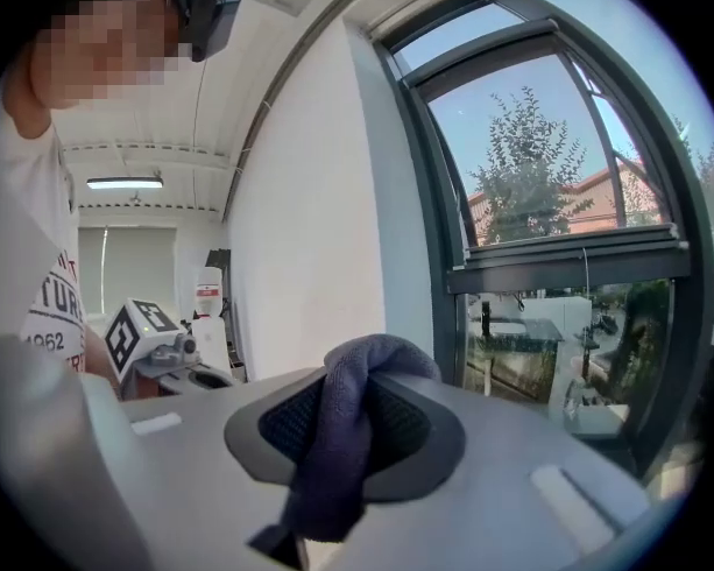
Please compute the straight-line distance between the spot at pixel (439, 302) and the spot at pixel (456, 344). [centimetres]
Just about 21.1 centimetres.
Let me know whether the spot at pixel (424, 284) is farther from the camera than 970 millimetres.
No.
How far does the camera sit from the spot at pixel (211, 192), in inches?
I'd estimate 97.2 inches.
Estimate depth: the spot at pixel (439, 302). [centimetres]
Maybe 48.0 centimetres.
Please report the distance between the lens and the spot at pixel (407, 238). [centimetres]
It's roughly 40.0 centimetres from the lens.
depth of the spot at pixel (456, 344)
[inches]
22.1 inches from the camera.
